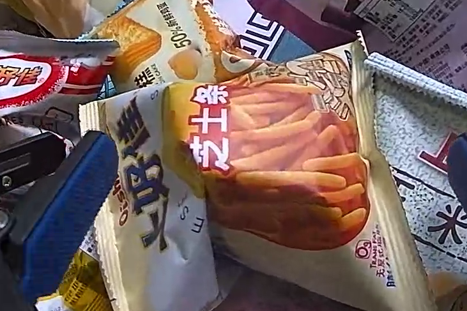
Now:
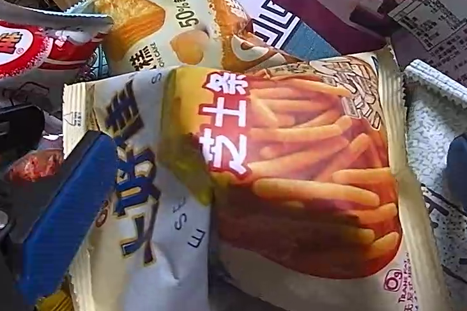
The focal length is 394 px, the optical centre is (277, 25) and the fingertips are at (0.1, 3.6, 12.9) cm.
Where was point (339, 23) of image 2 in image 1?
[312, 24]
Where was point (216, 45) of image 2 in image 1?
[208, 61]
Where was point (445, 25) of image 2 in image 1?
[404, 16]
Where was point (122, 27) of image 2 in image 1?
[125, 52]
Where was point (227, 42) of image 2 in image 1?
[217, 57]
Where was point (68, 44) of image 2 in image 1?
[82, 69]
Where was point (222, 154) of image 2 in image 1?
[209, 156]
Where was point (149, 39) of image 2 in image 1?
[149, 61]
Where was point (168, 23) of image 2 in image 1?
[165, 46]
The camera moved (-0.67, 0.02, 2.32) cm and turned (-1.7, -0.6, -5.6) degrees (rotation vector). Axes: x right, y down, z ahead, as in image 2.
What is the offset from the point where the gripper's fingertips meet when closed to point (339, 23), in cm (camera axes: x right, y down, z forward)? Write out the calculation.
In image 1: (312, 24)
Lens distortion: small
Corrected for the turn = (312, 24) rotated by (1.7, 0.6, 5.6) degrees = (317, 16)
Shift in x = 317 - 339 = -22 px
Pixels from centre = 317 - 277 = 40 px
Depth = (focal length * move right - pixels from centre * move ahead) / shift = (394 * (-0.67) - 40 * 2.32) / (-22) = (-263.98 - 92.8) / (-22) = -356.78 / (-22) = 16.2 cm
Right of the camera = (x - centre x) * depth / focal length = (339 - 277) * 16.2 / 394 = 2.5 cm
Down from the camera = (y - centre y) * depth / focal length = (23 - 25) * 16.2 / 394 = -0.1 cm
Offset = (right, down, depth) - fingertips = (2.5, -0.1, 16.2) - (0.1, 3.6, 12.9) = (2.4, -3.7, 3.3) cm
Is that point where the fingertips would close? no
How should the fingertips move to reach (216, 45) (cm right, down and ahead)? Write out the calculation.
In image 1: (208, 61)
Lens distortion: small
Corrected for the turn = (208, 61) rotated by (1.7, 0.6, 5.6) degrees = (210, 43)
Shift in x = 210 - 216 = -6 px, too small to triangulate
Depth ≈ 14.5 cm
Right of the camera = (x - centre x) * depth / focal length = (216 - 277) * 14.5 / 394 = -2.2 cm
Down from the camera = (y - centre y) * depth / focal length = (45 - 25) * 14.5 / 394 = 0.7 cm
Offset = (right, down, depth) - fingertips = (-2.2, 0.7, 14.5) - (0.1, 3.6, 12.9) = (-2.3, -2.9, 1.6) cm
Is that point where the fingertips would close? no
